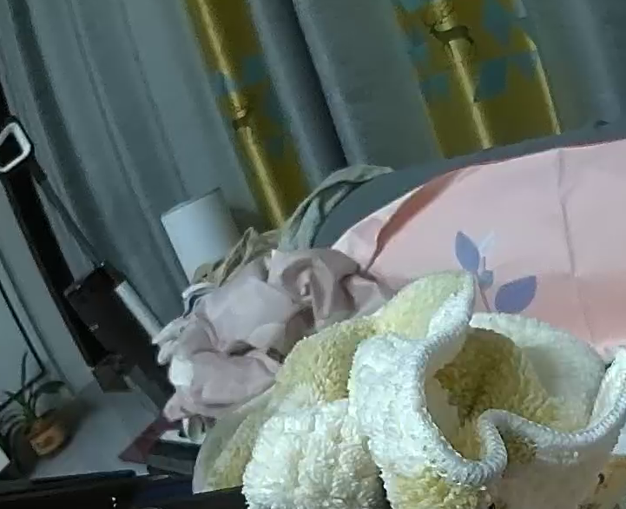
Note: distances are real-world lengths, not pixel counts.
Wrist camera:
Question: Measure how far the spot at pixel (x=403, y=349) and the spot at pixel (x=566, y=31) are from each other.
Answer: Around 92.0 cm

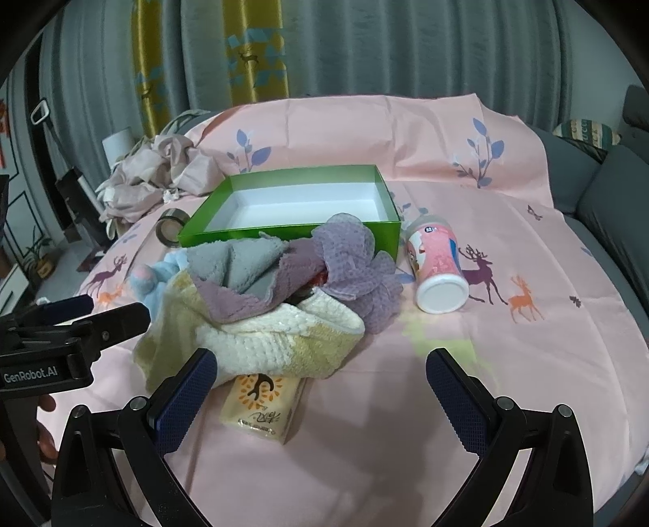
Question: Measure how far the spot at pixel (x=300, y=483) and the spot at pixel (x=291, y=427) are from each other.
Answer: Around 4.8 cm

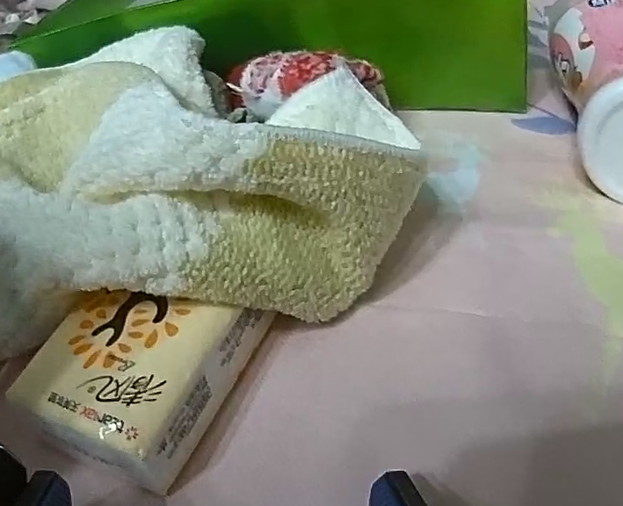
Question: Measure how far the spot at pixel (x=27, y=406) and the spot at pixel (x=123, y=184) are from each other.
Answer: Around 6.5 cm

